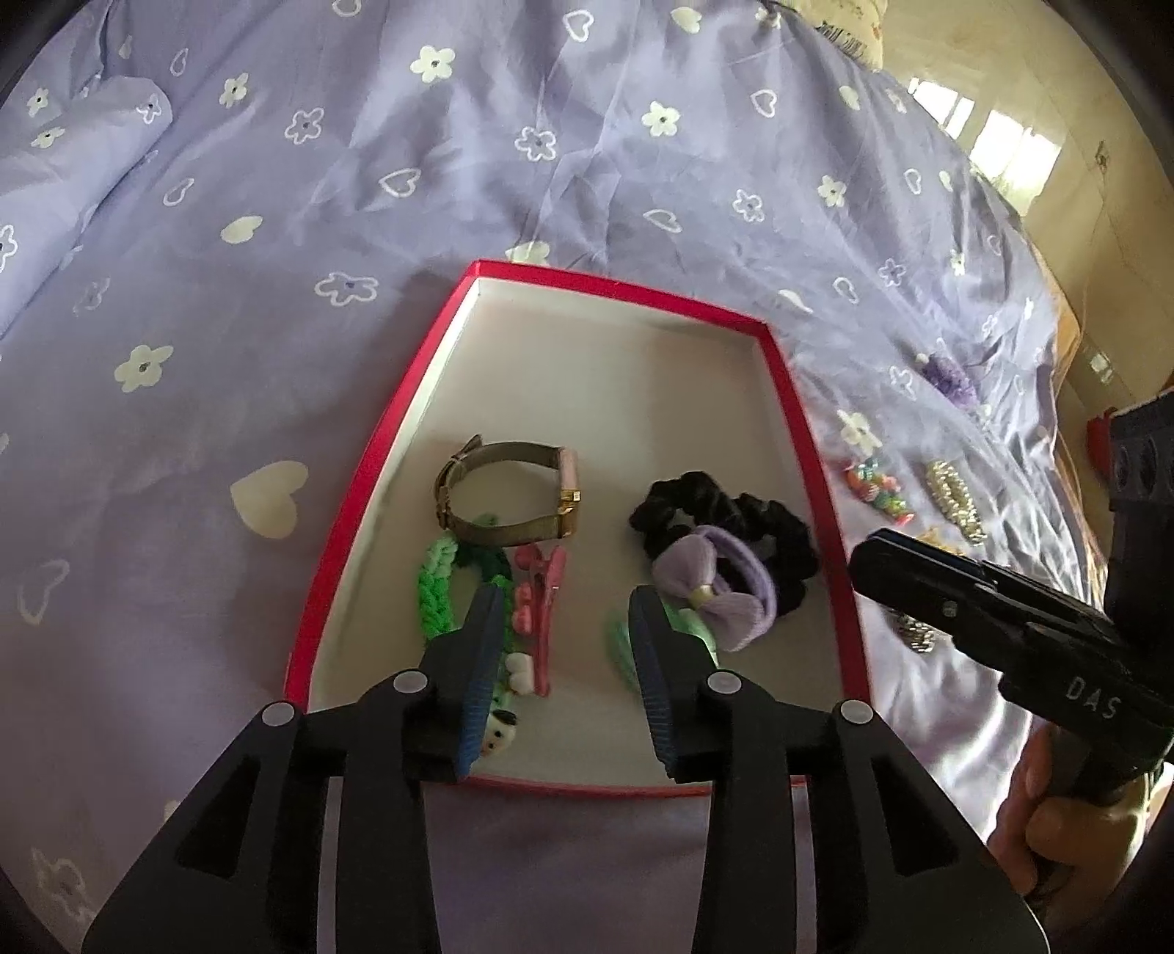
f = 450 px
Would sliding the black scrunchie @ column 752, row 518 a little leftward in the image bring it nearer to the gold-toned watch?
=> yes
If this photo were flipped top-to-bottom, would the black scrunchie appear to the right or left of the pink clip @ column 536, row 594?
=> right
